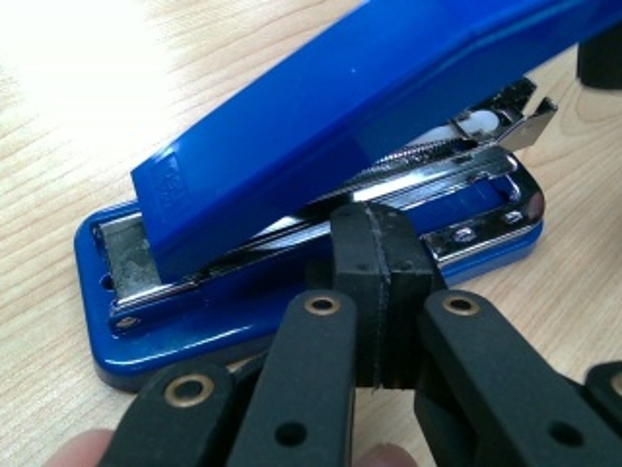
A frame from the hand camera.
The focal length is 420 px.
Query: depth of the spot at (137, 366)
Give it in cm. Answer in a sentence.
Result: The depth is 9.6 cm.
Query: The spot at (543, 290) from the spot at (172, 431), distance in cm? Tell me briefly.
Result: Around 11.8 cm, point to point.
Query: Is the spot at (14, 45) set back farther from the camera than the spot at (362, 100)? (yes/no)
Result: Yes.
Query: distance from camera to the spot at (547, 267) in cm? Tell me briefly.
Result: 13.2 cm.
Query: From this vantage point, how far off is the spot at (543, 290) in cm? Answer in a sentence.
Result: That's 12.7 cm.
Query: Guess how far the spot at (572, 34) is from the lens. Give it in cm. Answer in a sentence.
Result: The camera is 7.7 cm from the spot at (572, 34).
Query: How far is the spot at (172, 431) from where the picture was taken in cm? Tell me briefly.
Result: 4.7 cm from the camera.
Query: Next, the distance between the spot at (137, 366) and the spot at (14, 45). Give it in cm. Tell me briefly.
Result: About 15.0 cm.
